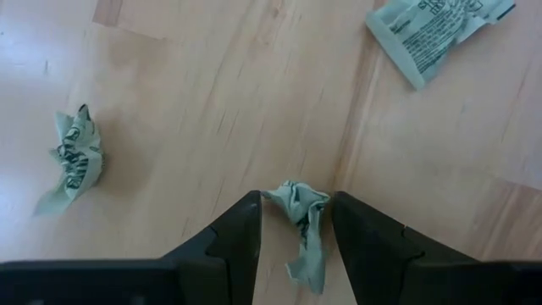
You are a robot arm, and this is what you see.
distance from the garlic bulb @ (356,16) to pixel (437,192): no garlic bulb visible
sensor-to-flat packet distance: 0.108 metres
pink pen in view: no
